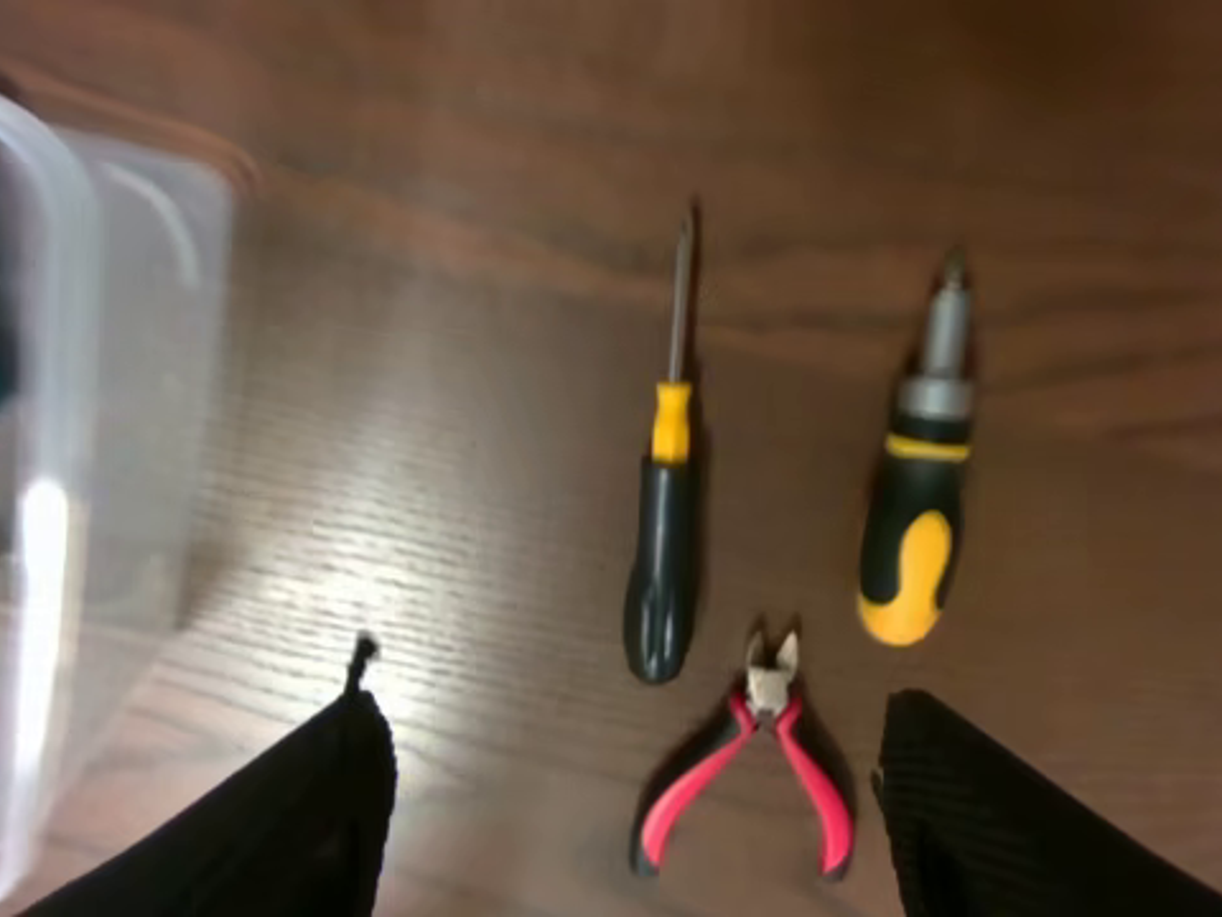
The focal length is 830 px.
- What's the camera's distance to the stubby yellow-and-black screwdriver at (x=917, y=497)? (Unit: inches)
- 9.8 in.
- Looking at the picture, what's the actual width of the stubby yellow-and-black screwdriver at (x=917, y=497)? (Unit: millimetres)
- 24 mm.
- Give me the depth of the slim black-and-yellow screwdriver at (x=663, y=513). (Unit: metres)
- 0.257 m.
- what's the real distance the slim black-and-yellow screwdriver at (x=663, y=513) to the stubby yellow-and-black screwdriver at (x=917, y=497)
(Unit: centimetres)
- 7.7 cm.
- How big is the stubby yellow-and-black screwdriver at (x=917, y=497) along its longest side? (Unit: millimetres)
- 123 mm.
